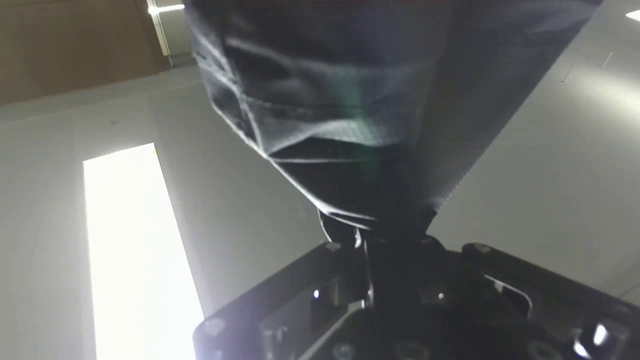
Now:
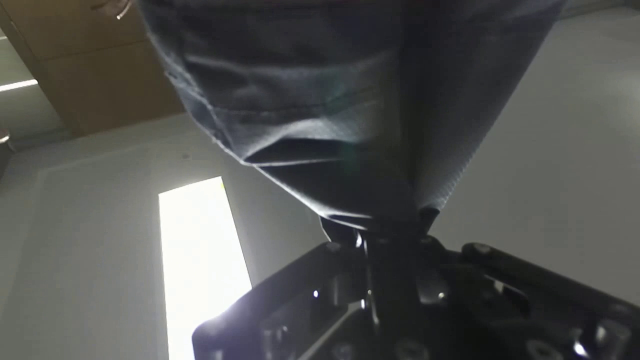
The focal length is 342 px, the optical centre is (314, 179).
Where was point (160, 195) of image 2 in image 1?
[84, 162]
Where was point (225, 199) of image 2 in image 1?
[158, 167]
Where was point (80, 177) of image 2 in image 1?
out of view
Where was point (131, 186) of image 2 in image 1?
[51, 154]
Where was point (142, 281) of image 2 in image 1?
[63, 248]
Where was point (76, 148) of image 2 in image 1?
out of view
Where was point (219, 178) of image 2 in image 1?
[151, 144]
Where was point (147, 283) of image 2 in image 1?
[69, 250]
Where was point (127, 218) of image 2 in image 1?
[46, 186]
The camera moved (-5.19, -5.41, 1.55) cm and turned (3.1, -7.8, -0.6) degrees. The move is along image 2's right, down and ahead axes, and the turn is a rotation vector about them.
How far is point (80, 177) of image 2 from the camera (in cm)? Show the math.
Match in image 1: out of view, so can't triangulate
Depth by eye ≈ 135.8 cm
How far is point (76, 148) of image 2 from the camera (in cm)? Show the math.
Match in image 1: out of view, so can't triangulate
Depth by eye ≈ 225.6 cm
